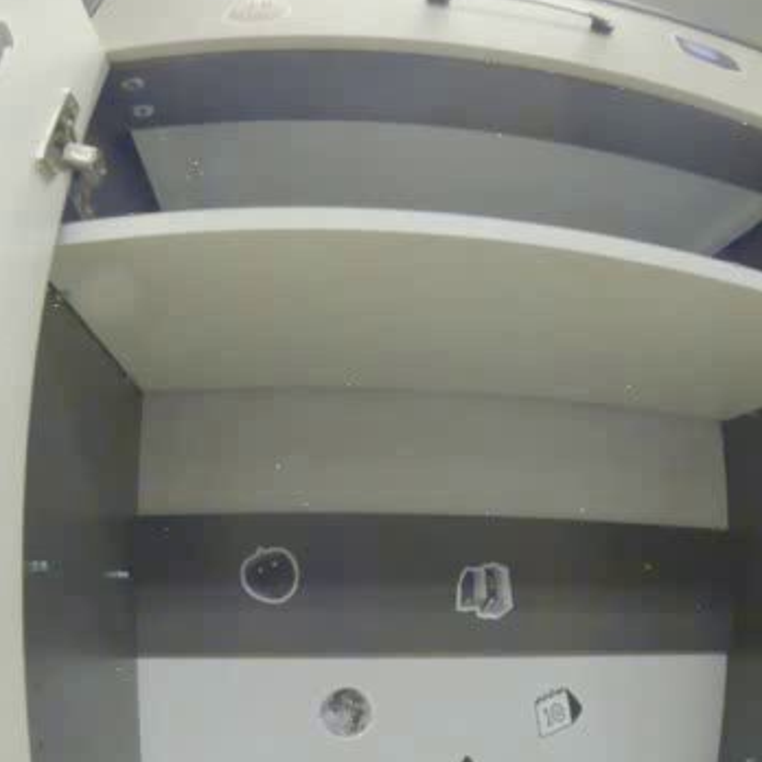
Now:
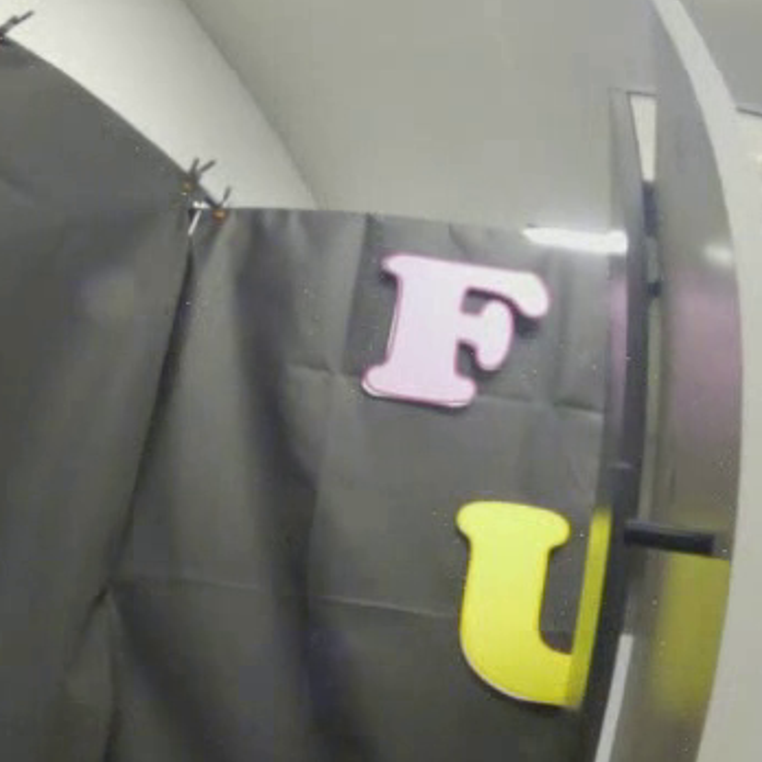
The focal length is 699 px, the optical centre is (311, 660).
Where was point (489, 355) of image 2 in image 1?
hidden
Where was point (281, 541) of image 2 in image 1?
out of view
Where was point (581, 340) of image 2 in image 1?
hidden
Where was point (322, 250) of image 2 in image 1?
out of view
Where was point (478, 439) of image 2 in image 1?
hidden
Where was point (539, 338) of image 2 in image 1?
hidden
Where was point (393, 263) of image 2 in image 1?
out of view
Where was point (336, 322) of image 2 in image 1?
out of view
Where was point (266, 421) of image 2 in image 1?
out of view
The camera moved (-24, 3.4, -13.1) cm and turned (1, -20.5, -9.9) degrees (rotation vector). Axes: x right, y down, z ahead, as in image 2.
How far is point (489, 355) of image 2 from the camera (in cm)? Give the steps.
Same point in image 1: hidden, so can't triangulate
Estimated depth ≈ 104.5 cm
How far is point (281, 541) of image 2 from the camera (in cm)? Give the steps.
Same point in image 1: out of view, so can't triangulate
Estimated depth ≈ 104.2 cm
